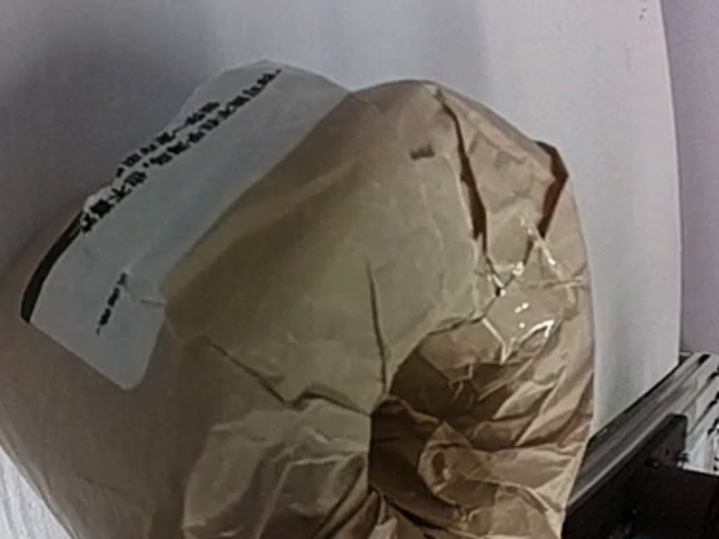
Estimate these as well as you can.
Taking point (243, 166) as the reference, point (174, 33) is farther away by 9.0 cm.
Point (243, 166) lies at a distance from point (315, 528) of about 5.2 cm.
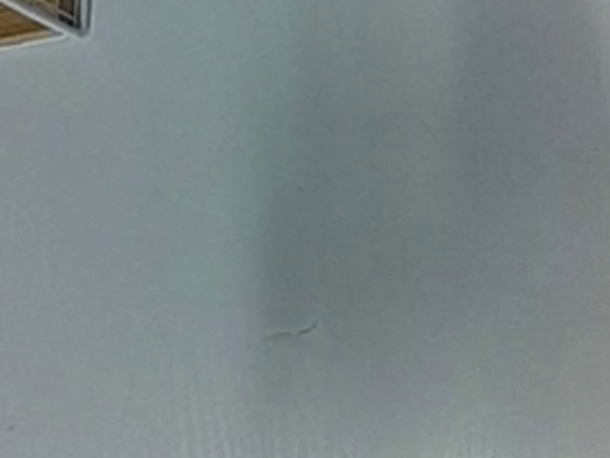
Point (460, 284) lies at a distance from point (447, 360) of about 2.4 cm.
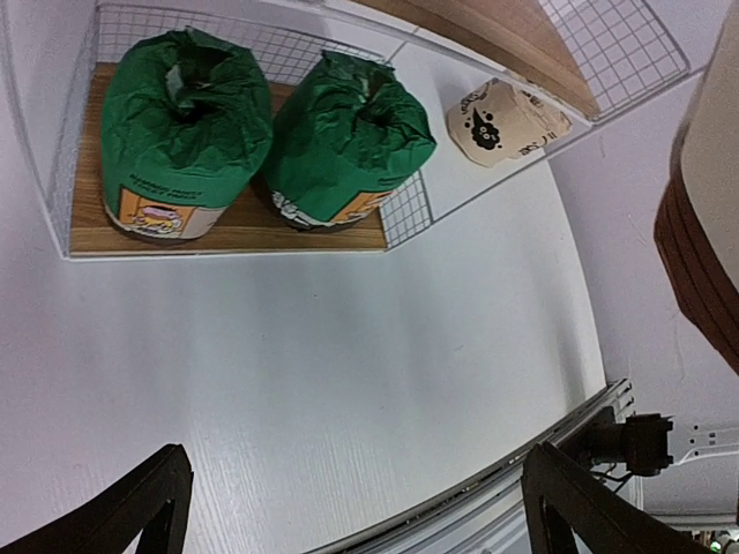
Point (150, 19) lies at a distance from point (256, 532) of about 49.7 cm.
